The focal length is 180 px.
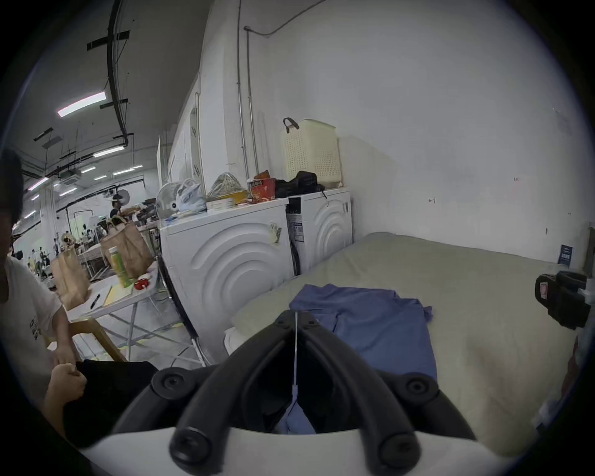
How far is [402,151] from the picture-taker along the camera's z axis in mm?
978

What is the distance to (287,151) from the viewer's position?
3.725 feet

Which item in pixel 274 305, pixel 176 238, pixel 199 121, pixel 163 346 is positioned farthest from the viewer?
pixel 199 121

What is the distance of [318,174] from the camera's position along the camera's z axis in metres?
1.088

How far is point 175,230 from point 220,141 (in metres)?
1.358

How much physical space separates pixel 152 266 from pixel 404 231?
157.4 centimetres

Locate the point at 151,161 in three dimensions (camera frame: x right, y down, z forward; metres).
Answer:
(-4.307, -2.251, 3.625)

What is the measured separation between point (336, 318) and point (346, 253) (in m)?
0.503

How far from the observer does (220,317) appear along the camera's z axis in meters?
0.619

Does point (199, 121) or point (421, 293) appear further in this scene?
point (199, 121)

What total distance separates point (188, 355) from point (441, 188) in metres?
1.980

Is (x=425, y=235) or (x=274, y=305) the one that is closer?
(x=274, y=305)

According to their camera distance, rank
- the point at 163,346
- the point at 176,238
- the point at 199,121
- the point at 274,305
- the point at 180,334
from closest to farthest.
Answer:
the point at 176,238 < the point at 274,305 < the point at 163,346 < the point at 180,334 < the point at 199,121

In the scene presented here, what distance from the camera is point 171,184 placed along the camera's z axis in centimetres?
109.0

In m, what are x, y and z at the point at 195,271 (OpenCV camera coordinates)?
(-0.359, 0.116, 0.540)

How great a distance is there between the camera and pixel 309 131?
989 mm

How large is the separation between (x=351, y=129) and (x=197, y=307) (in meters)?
1.515

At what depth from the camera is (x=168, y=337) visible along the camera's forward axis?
98.1 cm

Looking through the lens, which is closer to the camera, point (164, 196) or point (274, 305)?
point (274, 305)

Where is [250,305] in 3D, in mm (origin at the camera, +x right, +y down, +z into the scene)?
(-173, 243, 592)

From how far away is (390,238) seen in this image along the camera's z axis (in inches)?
41.77

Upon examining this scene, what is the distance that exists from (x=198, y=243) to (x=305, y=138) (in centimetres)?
89.7

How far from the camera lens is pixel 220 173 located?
155.8cm
